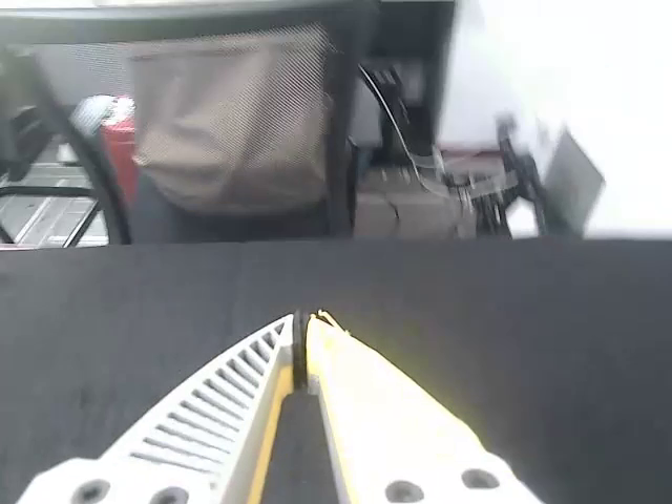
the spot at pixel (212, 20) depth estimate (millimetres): 620
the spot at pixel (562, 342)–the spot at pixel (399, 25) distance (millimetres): 1206
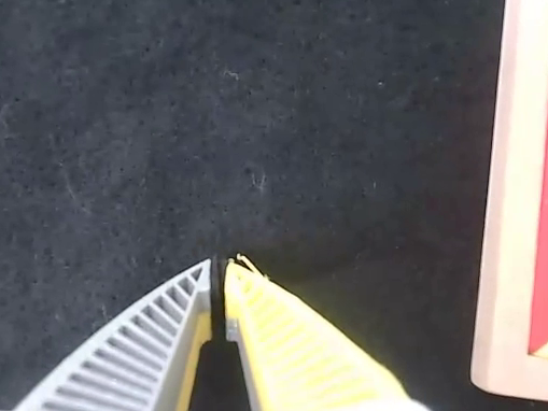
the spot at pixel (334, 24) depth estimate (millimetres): 137
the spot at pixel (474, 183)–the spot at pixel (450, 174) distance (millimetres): 7
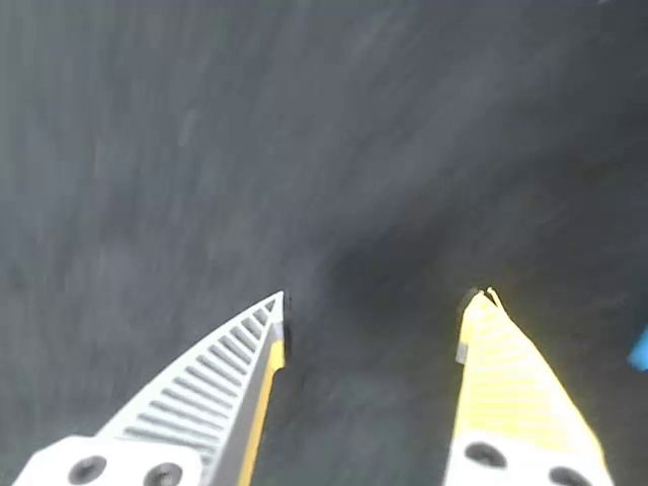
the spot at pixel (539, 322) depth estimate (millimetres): 151
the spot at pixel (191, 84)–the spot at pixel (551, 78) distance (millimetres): 104
